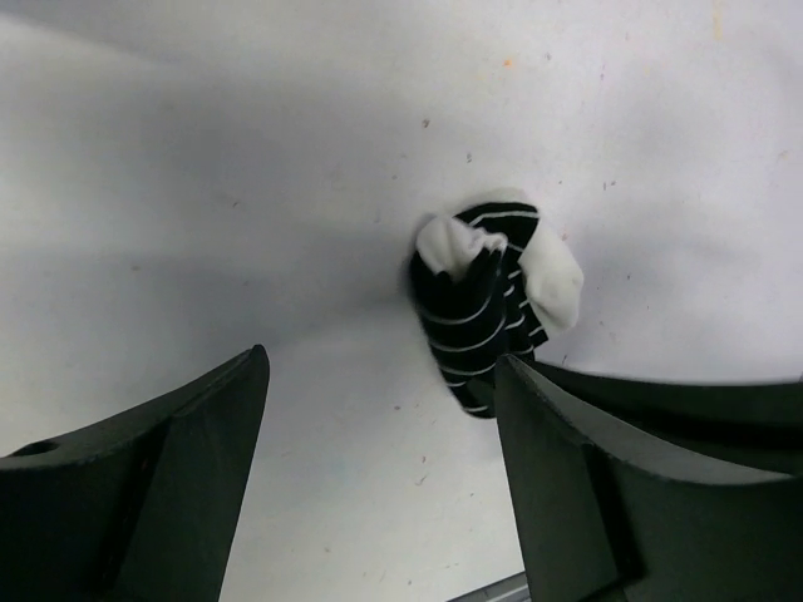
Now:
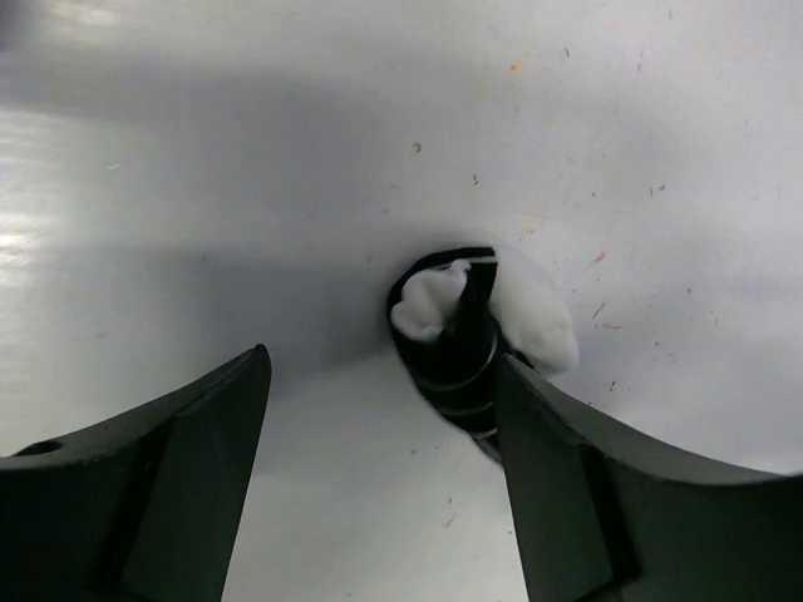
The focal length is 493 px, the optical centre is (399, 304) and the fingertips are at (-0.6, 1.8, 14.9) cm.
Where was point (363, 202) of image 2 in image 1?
[375, 171]
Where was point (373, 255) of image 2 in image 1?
[384, 215]
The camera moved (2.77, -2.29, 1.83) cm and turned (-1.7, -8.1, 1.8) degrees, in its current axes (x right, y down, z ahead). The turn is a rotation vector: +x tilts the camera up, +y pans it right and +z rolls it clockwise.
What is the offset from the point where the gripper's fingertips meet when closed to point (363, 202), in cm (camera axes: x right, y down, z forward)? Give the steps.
Match in image 1: (375, 171)
Lens distortion: small
Without the rotation = (375, 171) rotated by (1.7, 8.1, -1.8) degrees = (440, 155)
Disparity in x = 440 - 363 = 77 px
Pixels from centre = 440 - 399 = 41 px
Depth = (focal length * move right - pixels from centre * move ahead) / disparity = (493 * 2.77 - 41 * 1.83) / 77 = (1365.61 - 75.03) / 77 = 1290.58 / 77 = 16.8 cm
Right of the camera = (x - centre x) * depth / focal length = (363 - 399) * 16.8 / 493 = -1.2 cm
Down from the camera = (y - centre y) * depth / focal length = (202 - 304) * 16.8 / 493 = -3.5 cm
Offset = (right, down, depth) - fingertips = (-1.2, -3.5, 16.8) - (-0.6, 1.8, 14.9) = (-0.6, -5.3, 1.9) cm
Between the fingers? no
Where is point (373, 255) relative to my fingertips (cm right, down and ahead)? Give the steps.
Match in image 1: (384, 215)
Lens distortion: small
Without the rotation = (384, 215) rotated by (1.7, 8.1, -1.8) degrees = (451, 199)
Disparity in x = 451 - 373 = 78 px
Pixels from centre = 451 - 399 = 52 px
Depth = (focal length * move right - pixels from centre * move ahead) / disparity = (493 * 2.77 - 52 * 1.83) / 78 = (1365.61 - 95.16) / 78 = 1270.45 / 78 = 16.3 cm
Right of the camera = (x - centre x) * depth / focal length = (373 - 399) * 16.3 / 493 = -0.9 cm
Down from the camera = (y - centre y) * depth / focal length = (255 - 304) * 16.3 / 493 = -1.6 cm
Offset = (right, down, depth) - fingertips = (-0.9, -1.6, 16.3) - (-0.6, 1.8, 14.9) = (-0.3, -3.4, 1.4) cm
Between the fingers? no
